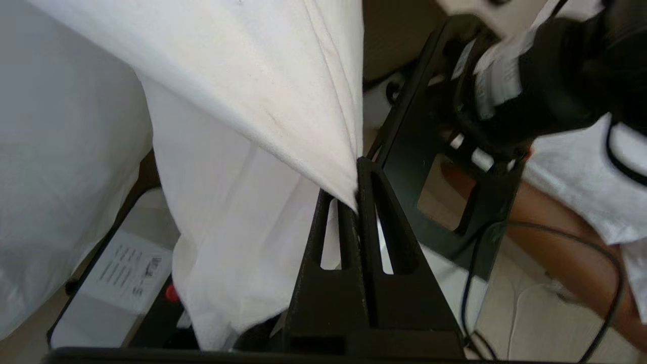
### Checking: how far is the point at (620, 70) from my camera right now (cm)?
19.0

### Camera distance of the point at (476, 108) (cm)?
28.4

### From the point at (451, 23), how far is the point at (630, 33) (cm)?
16.8

